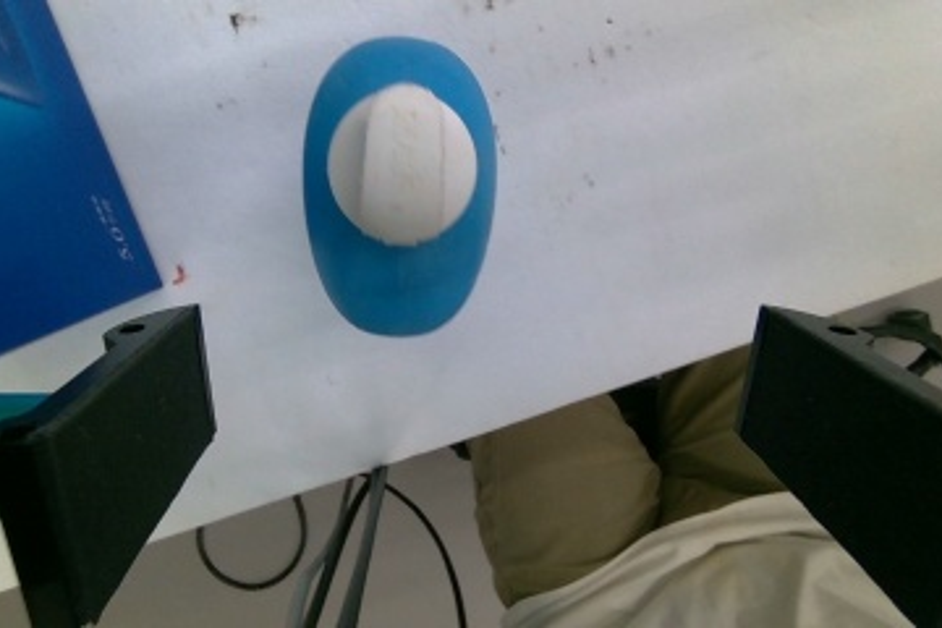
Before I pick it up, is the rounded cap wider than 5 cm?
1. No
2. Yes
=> 1.
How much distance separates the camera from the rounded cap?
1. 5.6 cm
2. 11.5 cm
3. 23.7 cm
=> 2.
